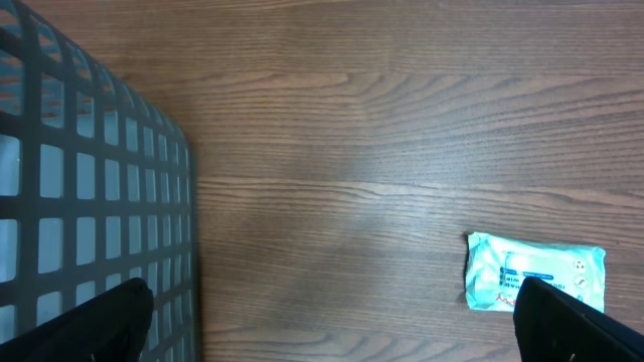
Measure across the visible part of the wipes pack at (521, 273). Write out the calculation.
Real size ≈ 12.6 cm
Endpoints: (467, 270), (604, 278)
Apparent size = sqrt((604 - 467)^2 + (278 - 270)^2) = 137 px
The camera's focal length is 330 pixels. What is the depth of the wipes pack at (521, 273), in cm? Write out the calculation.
Distance = focal length * real size / apparent size = 330 * 12.6 / 137 = 30.4 cm
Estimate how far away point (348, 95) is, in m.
0.37
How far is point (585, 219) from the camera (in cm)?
33.2
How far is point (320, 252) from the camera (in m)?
0.35
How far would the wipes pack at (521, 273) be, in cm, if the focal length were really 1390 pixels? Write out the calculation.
Distance = focal length * real size / apparent size = 1390 * 12.6 / 137 = 127.8 cm
